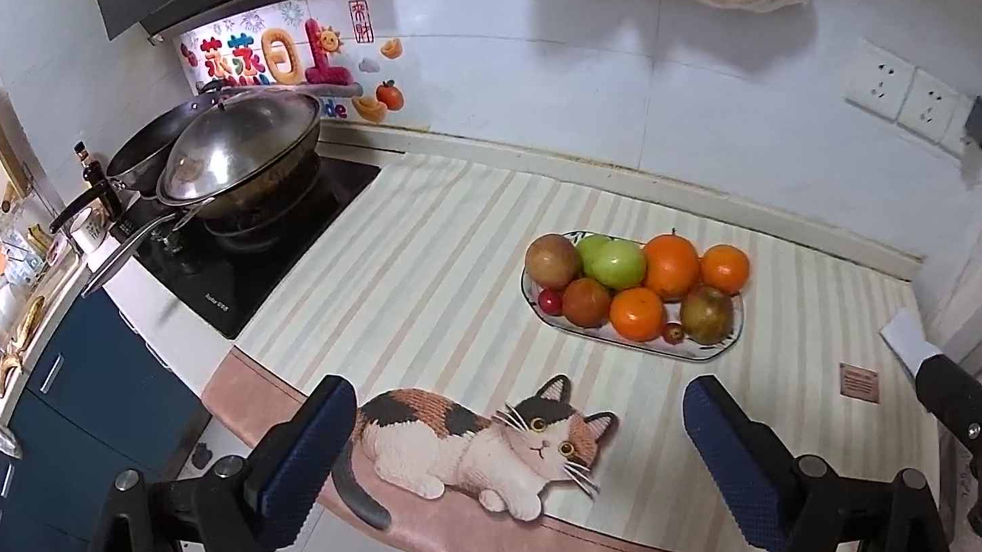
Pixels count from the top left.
[request] Tell me whether the brown fruit seen at (x=554, y=262) needs to go down or up in the image to reach the fruit plate seen at (x=689, y=350).
[reply] down
[request] Is the brown fruit seen at (x=554, y=262) less than 3 cm wide from edge to edge? Write 1 for yes and 0 for no.
[reply] 0
[request] Should the fruit plate seen at (x=689, y=350) be slid right or left to be centred horizontally, assuming the camera doesn't move?
[reply] left
[request] How do I get the small red tomato seen at (x=550, y=302) to the location of the brown fruit seen at (x=554, y=262)? Answer in camera directions: left/right, up/down, forward/back.
[reply] right by 0.4 cm, then up by 4.5 cm, then back by 0.2 cm
